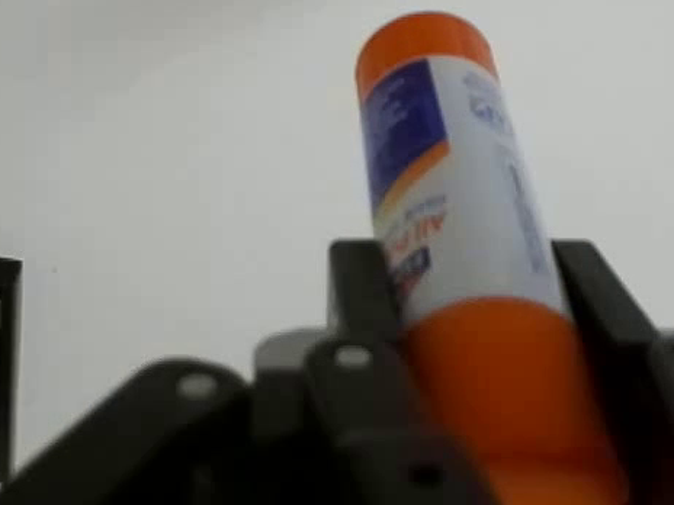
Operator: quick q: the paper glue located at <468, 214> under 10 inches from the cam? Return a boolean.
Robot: true
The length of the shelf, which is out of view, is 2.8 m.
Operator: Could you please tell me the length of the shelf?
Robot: The shelf is 2.8 m long.
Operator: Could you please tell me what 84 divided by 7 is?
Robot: 84 divided by 7 is 12.
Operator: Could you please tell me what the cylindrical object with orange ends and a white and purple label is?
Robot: It is a glue stick.
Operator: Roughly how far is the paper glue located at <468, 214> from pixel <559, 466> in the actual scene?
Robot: 1.7 inches
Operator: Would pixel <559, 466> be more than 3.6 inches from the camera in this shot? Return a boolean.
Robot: true
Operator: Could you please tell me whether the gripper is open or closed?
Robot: Closed around an object
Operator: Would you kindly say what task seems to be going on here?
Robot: Gripping and moving a glue stick
